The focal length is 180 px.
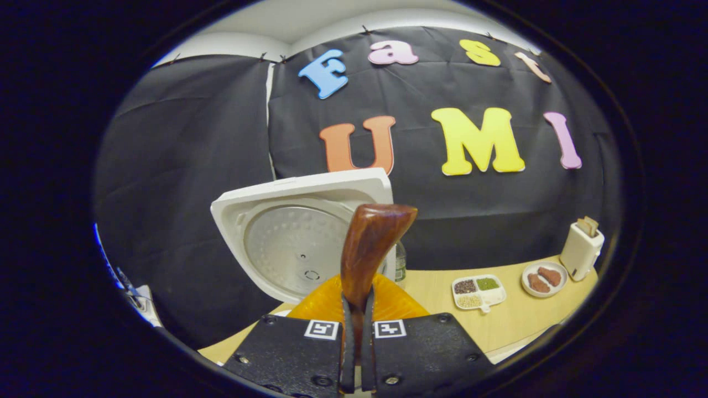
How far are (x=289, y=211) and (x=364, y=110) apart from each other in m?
0.631

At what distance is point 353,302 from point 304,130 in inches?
30.52

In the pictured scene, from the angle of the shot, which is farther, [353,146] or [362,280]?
[353,146]

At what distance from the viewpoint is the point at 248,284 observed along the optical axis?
750 millimetres

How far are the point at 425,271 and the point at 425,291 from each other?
0.124 m

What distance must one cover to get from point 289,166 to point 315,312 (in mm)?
749

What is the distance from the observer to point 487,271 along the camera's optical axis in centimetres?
44.9

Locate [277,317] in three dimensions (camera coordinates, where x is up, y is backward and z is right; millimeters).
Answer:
(-64, -64, -38)

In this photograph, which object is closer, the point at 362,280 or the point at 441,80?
the point at 362,280

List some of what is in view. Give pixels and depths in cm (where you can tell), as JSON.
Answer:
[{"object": "raised lid", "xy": [298, 243], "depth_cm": 19.5}, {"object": "brown wooden spoon", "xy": [369, 246], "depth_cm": 8.5}, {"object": "toaster", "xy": [581, 250]}, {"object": "water bottle", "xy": [400, 265]}]

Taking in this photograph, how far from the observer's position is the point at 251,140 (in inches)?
26.61

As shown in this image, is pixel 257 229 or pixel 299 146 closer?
pixel 257 229

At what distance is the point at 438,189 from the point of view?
59.4 centimetres

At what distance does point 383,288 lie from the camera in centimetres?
10.7

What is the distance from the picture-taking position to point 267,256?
0.211 m

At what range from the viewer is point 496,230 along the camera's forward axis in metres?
0.512

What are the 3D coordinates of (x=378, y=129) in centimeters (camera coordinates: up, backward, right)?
(31.2, -62.1, 8.9)

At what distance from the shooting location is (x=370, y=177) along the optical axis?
0.485 ft
